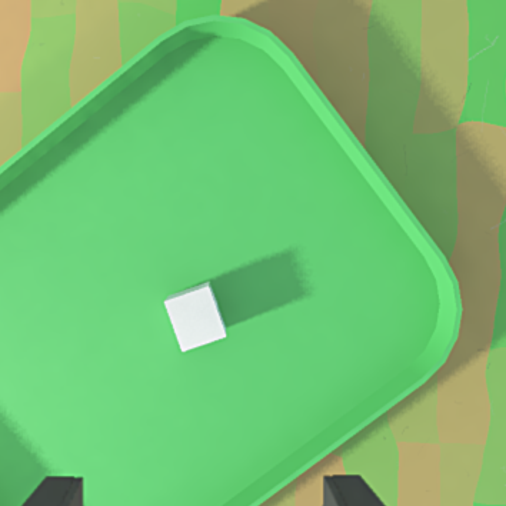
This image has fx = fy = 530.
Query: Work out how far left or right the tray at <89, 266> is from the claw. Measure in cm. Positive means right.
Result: -5.4
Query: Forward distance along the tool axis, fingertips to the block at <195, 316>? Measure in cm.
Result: 9.8
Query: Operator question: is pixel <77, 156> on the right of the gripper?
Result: No
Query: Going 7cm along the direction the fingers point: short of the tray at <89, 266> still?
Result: Yes
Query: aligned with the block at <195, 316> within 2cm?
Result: No
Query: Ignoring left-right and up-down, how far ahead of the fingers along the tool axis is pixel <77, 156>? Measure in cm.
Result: 11.8
